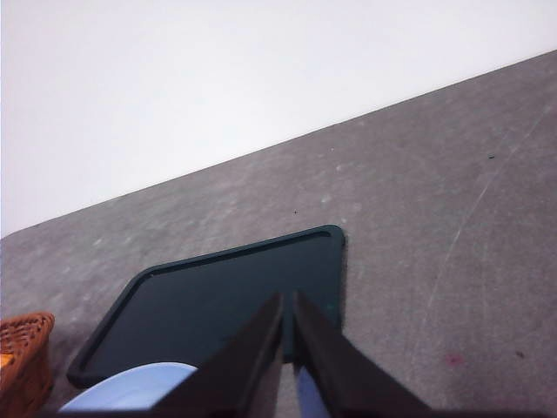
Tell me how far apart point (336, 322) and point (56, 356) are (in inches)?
12.27

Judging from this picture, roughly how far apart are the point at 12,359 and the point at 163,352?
0.12m

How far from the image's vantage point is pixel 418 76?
2.194ft

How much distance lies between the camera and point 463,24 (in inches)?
24.52

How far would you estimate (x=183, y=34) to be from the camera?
2.228 feet

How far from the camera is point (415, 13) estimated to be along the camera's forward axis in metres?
0.62

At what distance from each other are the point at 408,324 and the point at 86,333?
34.1cm

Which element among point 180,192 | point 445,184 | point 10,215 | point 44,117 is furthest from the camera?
point 10,215

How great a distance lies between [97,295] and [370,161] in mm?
393

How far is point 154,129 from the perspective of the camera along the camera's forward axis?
77.4 centimetres

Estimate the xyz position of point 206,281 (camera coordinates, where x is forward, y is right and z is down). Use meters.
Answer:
(0.418, -0.084, 0.078)

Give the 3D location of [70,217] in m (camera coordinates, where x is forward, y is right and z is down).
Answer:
(0.882, -0.481, 0.020)

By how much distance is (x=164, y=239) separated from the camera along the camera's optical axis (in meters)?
0.57

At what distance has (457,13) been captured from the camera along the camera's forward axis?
61.6 cm

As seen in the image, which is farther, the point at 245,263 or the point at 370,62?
the point at 370,62

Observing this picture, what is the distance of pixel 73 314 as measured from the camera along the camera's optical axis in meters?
0.48

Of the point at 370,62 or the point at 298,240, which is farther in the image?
the point at 370,62

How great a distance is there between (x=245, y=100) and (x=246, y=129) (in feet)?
0.18

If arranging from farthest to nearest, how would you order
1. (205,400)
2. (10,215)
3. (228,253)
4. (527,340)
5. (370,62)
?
1. (10,215)
2. (370,62)
3. (228,253)
4. (527,340)
5. (205,400)

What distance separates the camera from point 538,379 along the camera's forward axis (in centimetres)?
21.6

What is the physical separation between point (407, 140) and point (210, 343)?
0.38m

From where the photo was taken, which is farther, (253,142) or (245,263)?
(253,142)

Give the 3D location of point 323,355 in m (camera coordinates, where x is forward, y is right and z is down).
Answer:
(0.083, 0.008, 0.031)
